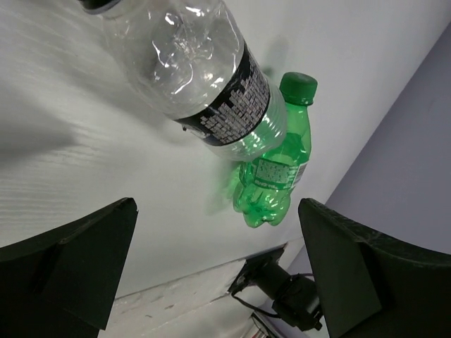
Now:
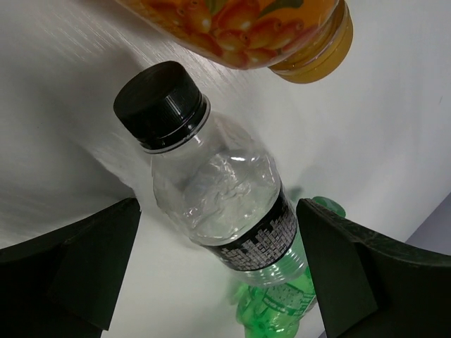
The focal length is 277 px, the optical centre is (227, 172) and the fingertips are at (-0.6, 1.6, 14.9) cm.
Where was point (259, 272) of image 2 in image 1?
[242, 141]
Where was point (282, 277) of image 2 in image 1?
[263, 144]
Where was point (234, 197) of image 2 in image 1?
[198, 55]
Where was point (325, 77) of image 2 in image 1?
out of view
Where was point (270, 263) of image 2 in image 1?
[249, 129]
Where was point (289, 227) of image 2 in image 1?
[261, 89]
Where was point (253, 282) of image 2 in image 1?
[238, 154]
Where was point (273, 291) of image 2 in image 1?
[261, 172]
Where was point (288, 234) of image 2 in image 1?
[262, 97]
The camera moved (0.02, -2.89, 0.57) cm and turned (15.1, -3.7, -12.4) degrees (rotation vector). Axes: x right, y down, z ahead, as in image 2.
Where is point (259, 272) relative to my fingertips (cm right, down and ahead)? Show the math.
Same point in image 1: (242, 141)
Lens distortion: small
Corrected for the turn = (242, 141) rotated by (-15.1, 3.7, 12.4) degrees = (259, 220)
Parallax in y = 220 - 272 = -52 px
Pixels from centre = 220 - 172 = 48 px
Depth = (focal length * move down - pixels from centre * move ahead) / parallax = (277 * (-2.89) - 48 * 0.57) / (-52) = (-800.53 - 27.36) / (-52) = -827.89 / (-52) = 15.9 cm
Right of the camera = (x - centre x) * depth / focal length = (259 - 227) * 15.9 / 277 = 1.8 cm
Down from the camera = (y - centre y) * depth / focal length = (272 - 172) * 15.9 / 277 = 5.7 cm
From the fingertips = (right, down, depth) - fingertips = (1.8, 5.7, 15.9) - (-0.6, 1.6, 14.9) = (2.4, 4.1, 1.0) cm
Would closing now pinch that exact spot? no
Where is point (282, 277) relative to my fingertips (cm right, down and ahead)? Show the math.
Same point in image 1: (263, 144)
Lens distortion: small
Corrected for the turn = (263, 144) rotated by (-15.1, 3.7, 12.4) degrees = (279, 228)
Parallax in y = 228 - 277 = -49 px
Pixels from centre = 228 - 172 = 56 px
Depth = (focal length * move down - pixels from centre * move ahead) / parallax = (277 * (-2.89) - 56 * 0.57) / (-49) = (-800.53 - 31.92) / (-49) = -832.45 / (-49) = 17.0 cm
Right of the camera = (x - centre x) * depth / focal length = (282 - 227) * 17.0 / 277 = 3.4 cm
Down from the camera = (y - centre y) * depth / focal length = (277 - 172) * 17.0 / 277 = 6.4 cm
From the fingertips = (right, down, depth) - fingertips = (3.4, 6.4, 17.0) - (-0.6, 1.6, 14.9) = (4.0, 4.8, 2.1) cm
Would closing now pinch that exact spot? no
